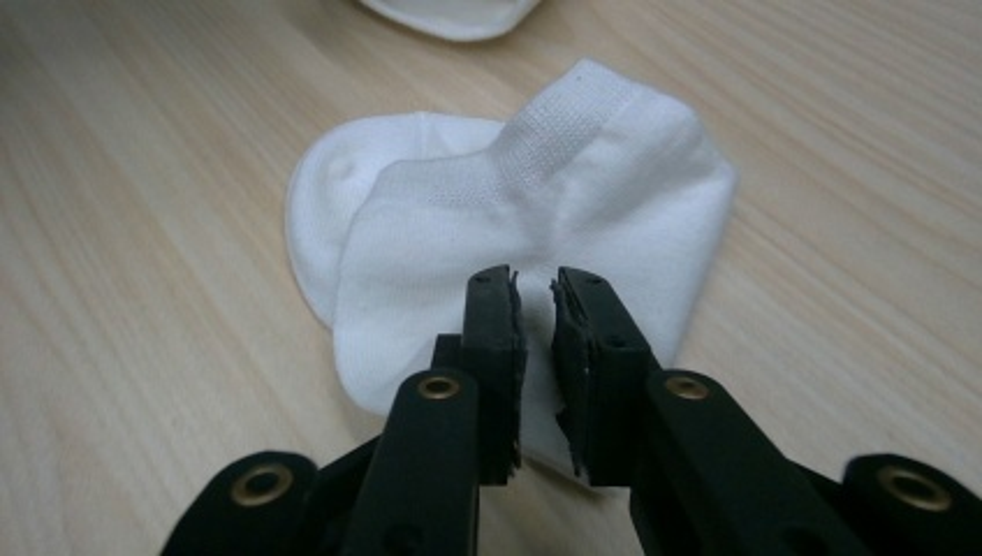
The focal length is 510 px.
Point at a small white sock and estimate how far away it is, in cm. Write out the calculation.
Pixel: (594, 191)
Edge pixels: (370, 193), (689, 315)
Size in the image = √((689 - 370)² + (315 - 193)²) = 342 px
Real size ≈ 6.9 cm
Depth = focal length × real size / size in the image = 510 × 6.9 / 342 = 10.3 cm
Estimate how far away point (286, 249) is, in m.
0.13
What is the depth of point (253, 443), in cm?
10.7
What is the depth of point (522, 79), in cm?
15.5
